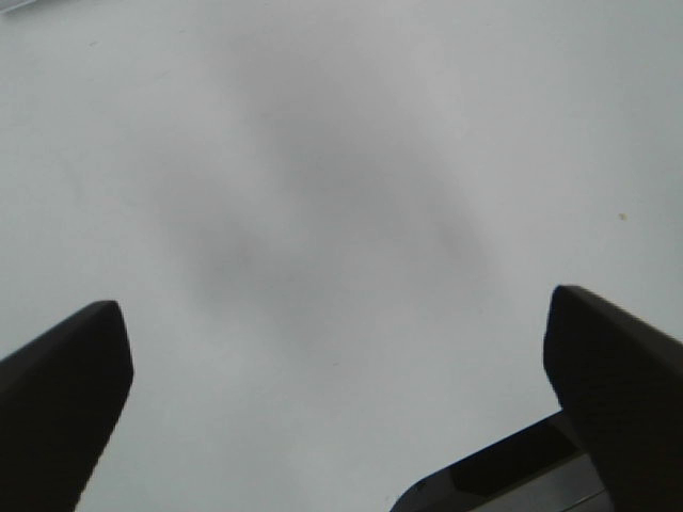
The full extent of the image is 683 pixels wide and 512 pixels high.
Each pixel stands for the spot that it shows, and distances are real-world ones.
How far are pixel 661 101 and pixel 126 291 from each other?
0.309 meters

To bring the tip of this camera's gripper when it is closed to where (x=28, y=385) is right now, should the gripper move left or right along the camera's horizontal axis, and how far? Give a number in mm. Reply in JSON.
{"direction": "left", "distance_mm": 49}

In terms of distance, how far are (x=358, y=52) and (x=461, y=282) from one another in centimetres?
13.6

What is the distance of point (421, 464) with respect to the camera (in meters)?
0.281

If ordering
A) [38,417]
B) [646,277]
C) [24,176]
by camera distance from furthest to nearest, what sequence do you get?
[646,277] → [24,176] → [38,417]

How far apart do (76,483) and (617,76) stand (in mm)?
315

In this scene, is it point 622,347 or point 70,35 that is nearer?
point 622,347

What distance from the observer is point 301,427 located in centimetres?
27.6

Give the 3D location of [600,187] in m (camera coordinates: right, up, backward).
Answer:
(0.144, 0.025, -0.294)

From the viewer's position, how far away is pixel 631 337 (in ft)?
0.309

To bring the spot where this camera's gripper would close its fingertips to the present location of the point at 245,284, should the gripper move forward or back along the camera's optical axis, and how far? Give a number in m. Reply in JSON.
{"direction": "forward", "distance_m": 0.155}

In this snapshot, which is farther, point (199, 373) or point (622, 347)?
point (199, 373)

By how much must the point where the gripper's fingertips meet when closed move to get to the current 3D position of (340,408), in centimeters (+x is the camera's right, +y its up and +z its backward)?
(0.1, -6.1, -15.7)

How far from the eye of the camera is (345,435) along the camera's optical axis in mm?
278

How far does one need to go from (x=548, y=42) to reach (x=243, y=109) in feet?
0.564

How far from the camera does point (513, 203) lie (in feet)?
0.950

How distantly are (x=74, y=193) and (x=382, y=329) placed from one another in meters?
0.174

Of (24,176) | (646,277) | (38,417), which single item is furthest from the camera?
(646,277)

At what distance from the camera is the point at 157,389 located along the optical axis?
0.270 m

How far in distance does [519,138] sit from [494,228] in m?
0.052

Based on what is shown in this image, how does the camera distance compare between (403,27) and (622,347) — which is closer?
(622,347)

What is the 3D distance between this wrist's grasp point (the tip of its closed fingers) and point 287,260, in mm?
161

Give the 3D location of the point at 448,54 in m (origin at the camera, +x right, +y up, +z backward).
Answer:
(0.060, 0.097, -0.290)

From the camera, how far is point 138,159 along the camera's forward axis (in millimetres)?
273

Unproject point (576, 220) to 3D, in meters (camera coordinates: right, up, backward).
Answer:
(0.131, 0.007, -0.292)

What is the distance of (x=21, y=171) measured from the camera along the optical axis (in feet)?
0.881

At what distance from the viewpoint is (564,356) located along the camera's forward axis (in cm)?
11.6
